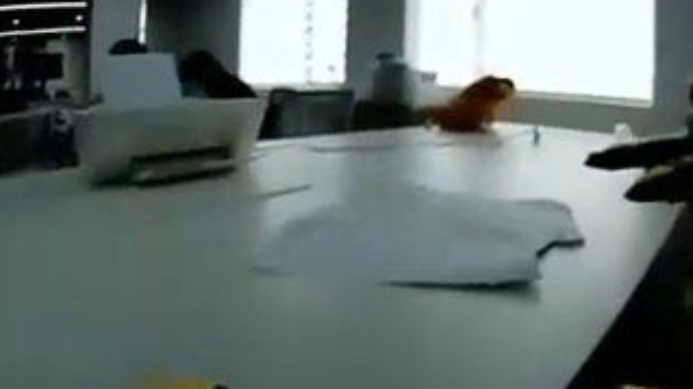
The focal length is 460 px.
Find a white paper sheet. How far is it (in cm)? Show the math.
Pixel: (400, 233)
Edges: (280, 230), (581, 240)
Span in the image = sqrt((581 - 280)^2 + (240 - 230)^2) = 301 px
True span ≈ 37.7 cm
Distance = focal length * true span / span in the image = 460 * 37.7 / 301 = 57.6 cm
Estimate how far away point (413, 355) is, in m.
0.301
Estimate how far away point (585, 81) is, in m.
2.399
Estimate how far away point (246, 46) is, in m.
4.479
